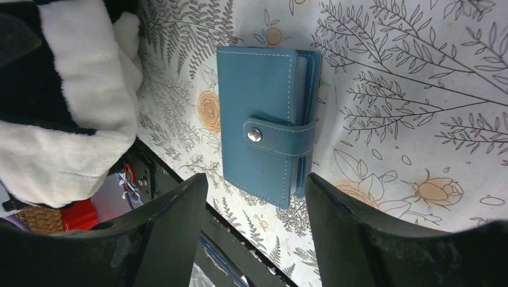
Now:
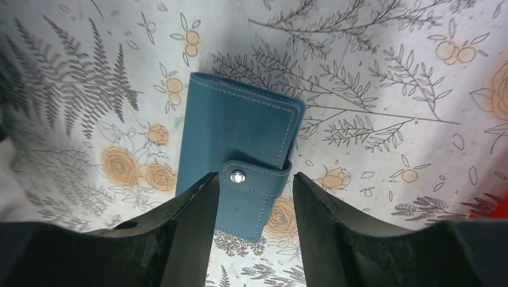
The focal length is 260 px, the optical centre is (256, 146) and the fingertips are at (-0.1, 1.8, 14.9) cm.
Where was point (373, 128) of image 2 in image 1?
out of view
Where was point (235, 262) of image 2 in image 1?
[290, 239]
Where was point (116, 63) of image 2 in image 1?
[226, 6]
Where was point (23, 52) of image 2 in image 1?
out of view
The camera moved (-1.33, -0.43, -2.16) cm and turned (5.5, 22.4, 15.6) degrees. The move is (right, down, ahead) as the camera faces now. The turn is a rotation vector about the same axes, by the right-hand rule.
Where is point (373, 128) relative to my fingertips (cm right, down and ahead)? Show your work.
Match in image 1: out of view, so can't triangulate
Estimated depth ≈ 16.3 cm
Right of the camera = (x - centre x) · depth / focal length = (373 - 256) · 16.3 / 260 = 7.3 cm
Down from the camera = (y - centre y) · depth / focal length = (128 - 146) · 16.3 / 260 = -1.1 cm
Offset = (right, down, depth) - fingertips = (7.3, -1.1, 16.3) - (-0.1, 1.8, 14.9) = (7.4, -2.9, 1.4) cm
Between the fingers? no
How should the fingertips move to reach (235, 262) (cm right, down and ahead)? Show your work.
Match in image 1: (290, 239)
Lens distortion: small
Without the rotation = (290, 239) rotated by (-5.5, -22.4, -15.6) degrees = (216, 270)
Disparity in x = 216 - 235 = -19 px
Pixels from centre = 216 - 256 = -40 px
Depth = (focal length · move right - pixels from centre · move ahead) / disparity = (260 · (-1.33) - (-40) · (-2.16)) / (-19) = (-345.8 - 86.4) / (-19) = -432.2 / (-19) = 22.7 cm
Right of the camera = (x - centre x) · depth / focal length = (235 - 256) · 22.7 / 260 = -1.8 cm
Down from the camera = (y - centre y) · depth / focal length = (262 - 146) · 22.7 / 260 = 10.1 cm
Offset = (right, down, depth) - fingertips = (-1.8, 10.1, 22.7) - (-0.1, 1.8, 14.9) = (-1.7, 8.3, 7.8) cm
Between the fingers? no
